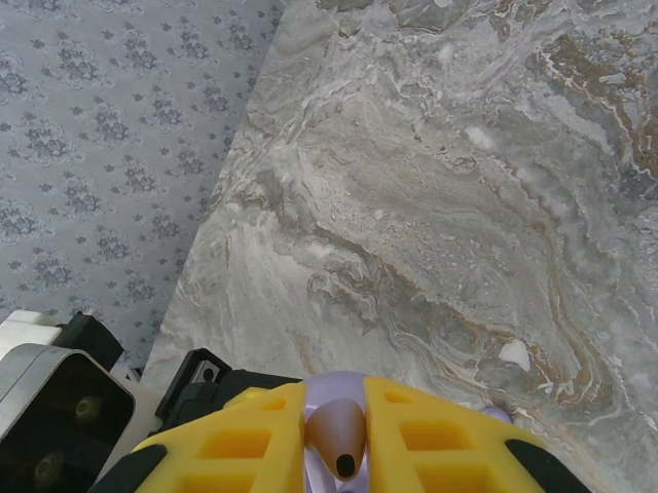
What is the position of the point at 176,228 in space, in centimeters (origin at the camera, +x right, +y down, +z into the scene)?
(-26.6, -3.2, 69.1)

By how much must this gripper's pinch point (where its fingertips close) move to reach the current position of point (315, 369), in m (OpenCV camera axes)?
(-0.016, 0.085, 0.302)

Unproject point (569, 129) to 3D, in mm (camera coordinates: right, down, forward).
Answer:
(174, -85, 290)

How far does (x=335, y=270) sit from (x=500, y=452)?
356 mm

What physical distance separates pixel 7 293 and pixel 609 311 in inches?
27.39

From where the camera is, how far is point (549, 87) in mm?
309

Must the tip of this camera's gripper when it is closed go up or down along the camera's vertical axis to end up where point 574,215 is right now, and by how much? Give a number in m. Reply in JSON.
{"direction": "up", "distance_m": 0.057}

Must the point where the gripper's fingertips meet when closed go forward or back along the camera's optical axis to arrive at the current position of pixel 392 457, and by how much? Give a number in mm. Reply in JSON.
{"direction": "back", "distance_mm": 34}

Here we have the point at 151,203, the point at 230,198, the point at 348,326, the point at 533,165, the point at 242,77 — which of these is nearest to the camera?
the point at 533,165

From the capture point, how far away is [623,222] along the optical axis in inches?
9.88

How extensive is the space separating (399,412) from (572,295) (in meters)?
0.237

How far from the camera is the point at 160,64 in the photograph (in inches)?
24.20

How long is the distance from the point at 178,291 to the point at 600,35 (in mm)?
609

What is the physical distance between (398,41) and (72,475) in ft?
1.532

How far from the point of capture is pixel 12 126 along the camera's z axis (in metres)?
0.518

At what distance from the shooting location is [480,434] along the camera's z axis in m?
0.064

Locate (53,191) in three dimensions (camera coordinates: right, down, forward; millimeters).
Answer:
(-391, -79, 563)

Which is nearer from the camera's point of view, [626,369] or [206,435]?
[206,435]

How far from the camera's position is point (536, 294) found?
275 mm

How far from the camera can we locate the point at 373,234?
39.2 centimetres

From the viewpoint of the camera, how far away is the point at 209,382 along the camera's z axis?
0.167 metres

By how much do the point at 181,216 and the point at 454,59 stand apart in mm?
503

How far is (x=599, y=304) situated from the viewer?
24.8 centimetres

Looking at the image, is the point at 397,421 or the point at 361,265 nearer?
the point at 397,421

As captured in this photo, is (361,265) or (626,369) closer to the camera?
(626,369)

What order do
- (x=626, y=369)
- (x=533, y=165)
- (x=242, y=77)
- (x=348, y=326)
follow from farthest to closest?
(x=242, y=77) → (x=348, y=326) → (x=533, y=165) → (x=626, y=369)

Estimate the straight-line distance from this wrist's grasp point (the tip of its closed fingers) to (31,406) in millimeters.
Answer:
88
